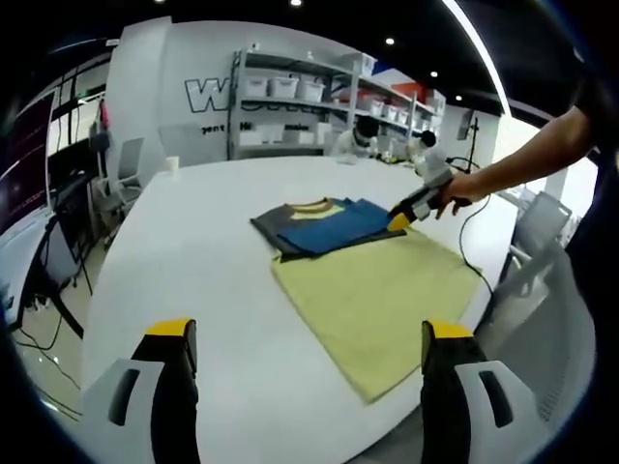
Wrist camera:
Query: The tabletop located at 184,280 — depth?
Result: 10.0 in.
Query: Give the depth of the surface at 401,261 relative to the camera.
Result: 13.8 in.
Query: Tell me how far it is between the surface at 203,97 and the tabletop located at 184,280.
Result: 103.9 in.
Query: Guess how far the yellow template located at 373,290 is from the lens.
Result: 11.1 in.
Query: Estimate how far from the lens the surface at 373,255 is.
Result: 14.2 in.
